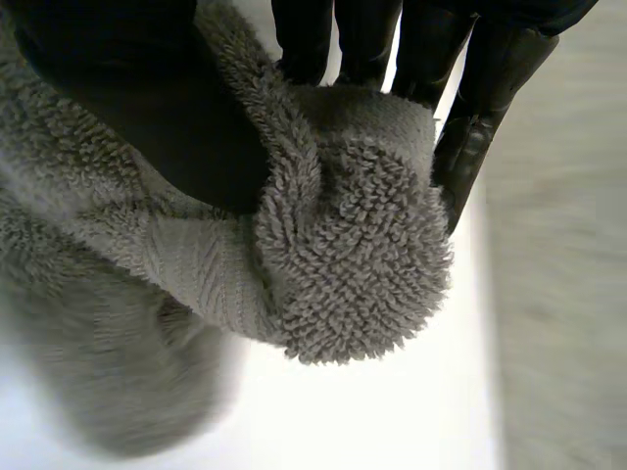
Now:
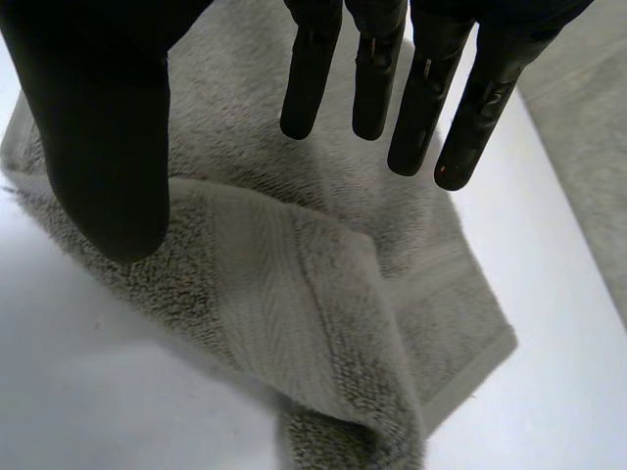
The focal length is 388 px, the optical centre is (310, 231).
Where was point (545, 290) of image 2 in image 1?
[444, 387]
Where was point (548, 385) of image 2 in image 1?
out of view
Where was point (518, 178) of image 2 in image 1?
[454, 272]
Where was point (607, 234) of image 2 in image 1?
[515, 334]
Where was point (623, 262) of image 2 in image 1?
[519, 363]
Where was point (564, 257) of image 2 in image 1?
[472, 351]
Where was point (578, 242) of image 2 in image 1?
[489, 335]
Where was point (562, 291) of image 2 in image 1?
[460, 387]
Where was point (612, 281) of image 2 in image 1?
[506, 376]
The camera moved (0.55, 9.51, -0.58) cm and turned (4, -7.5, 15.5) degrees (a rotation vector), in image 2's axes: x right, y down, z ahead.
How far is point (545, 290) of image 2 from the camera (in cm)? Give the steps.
Match in image 1: (444, 387)
Lens distortion: small
With the camera's turn undone = (444, 387) rotated by (-4, 7.5, -15.5) degrees = (554, 377)
Parallax in y = 377 - 290 = 87 px
Pixels from centre = 377 - 231 = 146 px
Depth = (focal length * move down - pixels from centre * move ahead) / parallax = (388 * 9.51 - 146 * (-0.58)) / 87 = (3689.88 - (-84.68)) / 87 = 3774.56 / 87 = 43.4 cm
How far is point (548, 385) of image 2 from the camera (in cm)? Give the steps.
Match in image 1: out of view, so can't triangulate
Depth ~ 34.9 cm
